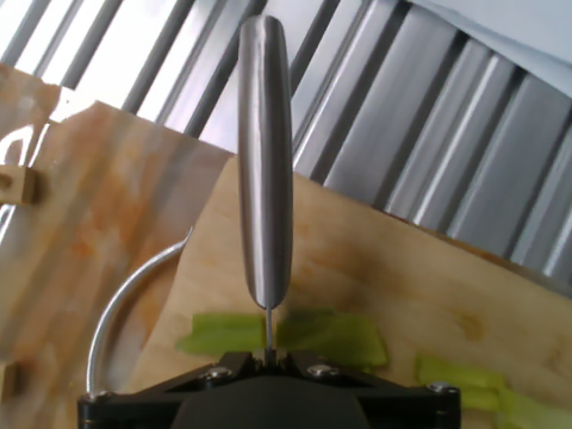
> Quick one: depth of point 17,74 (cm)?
32.1 centimetres
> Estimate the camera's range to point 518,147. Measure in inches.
12.5 inches
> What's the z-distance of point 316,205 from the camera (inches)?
11.6 inches
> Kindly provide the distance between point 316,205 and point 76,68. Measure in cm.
16.7 centimetres
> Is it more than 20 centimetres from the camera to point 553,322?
yes
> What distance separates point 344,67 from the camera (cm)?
32.3 centimetres
